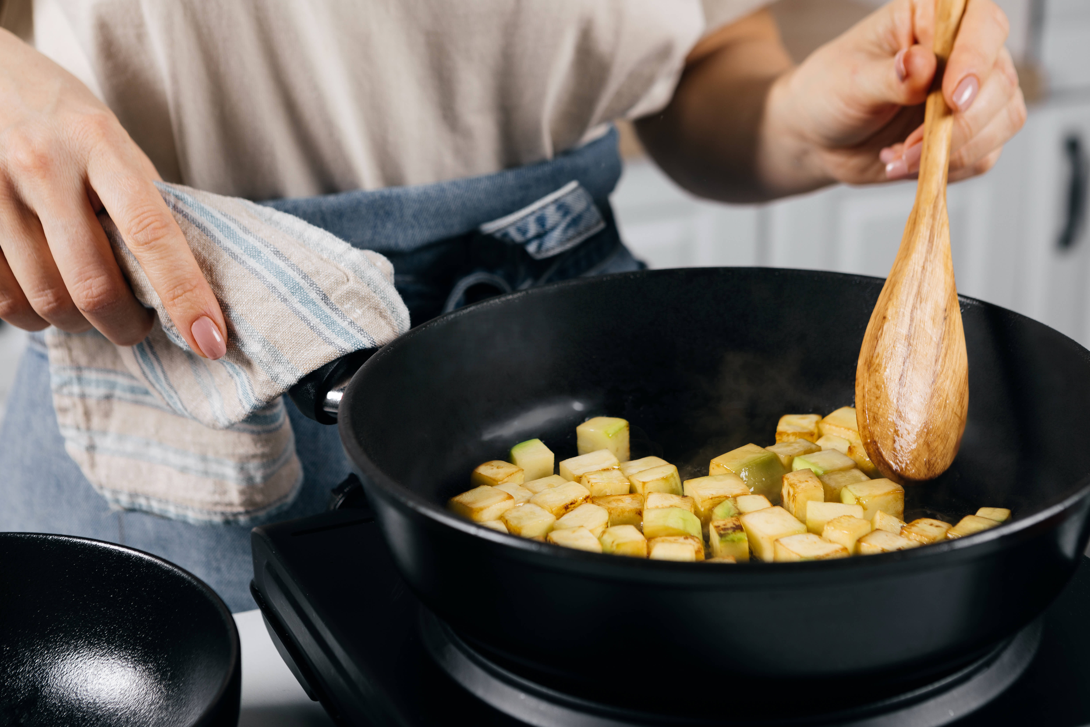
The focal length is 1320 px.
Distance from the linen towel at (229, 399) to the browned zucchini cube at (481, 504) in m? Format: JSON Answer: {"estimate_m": 0.096}
